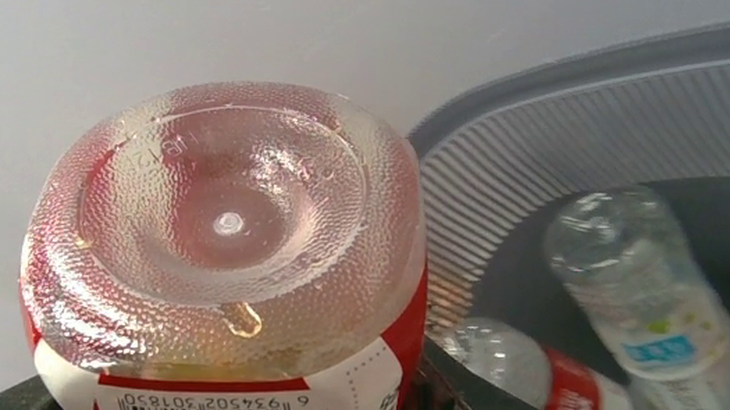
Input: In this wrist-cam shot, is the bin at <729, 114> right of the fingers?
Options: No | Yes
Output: Yes
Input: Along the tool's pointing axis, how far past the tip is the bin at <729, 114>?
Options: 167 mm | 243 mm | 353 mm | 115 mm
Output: 115 mm
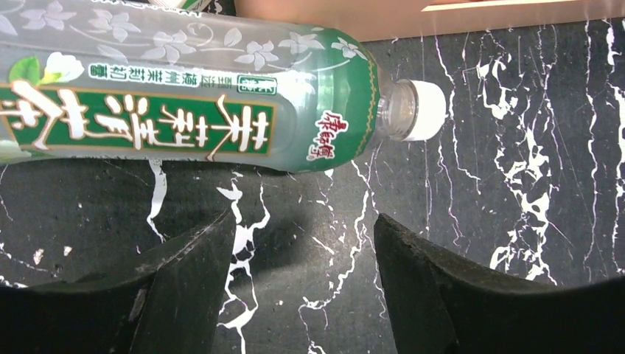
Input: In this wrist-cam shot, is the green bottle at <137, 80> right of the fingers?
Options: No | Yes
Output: No
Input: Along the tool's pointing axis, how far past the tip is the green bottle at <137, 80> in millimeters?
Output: 7 mm
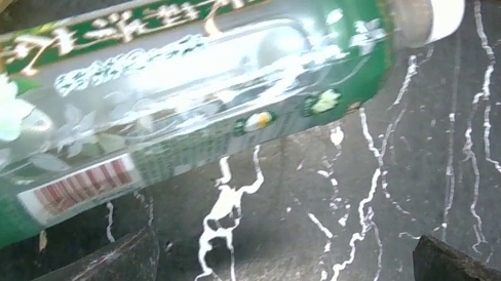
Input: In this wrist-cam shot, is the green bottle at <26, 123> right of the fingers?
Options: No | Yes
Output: No
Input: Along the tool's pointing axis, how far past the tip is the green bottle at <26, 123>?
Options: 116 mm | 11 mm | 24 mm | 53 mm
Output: 11 mm
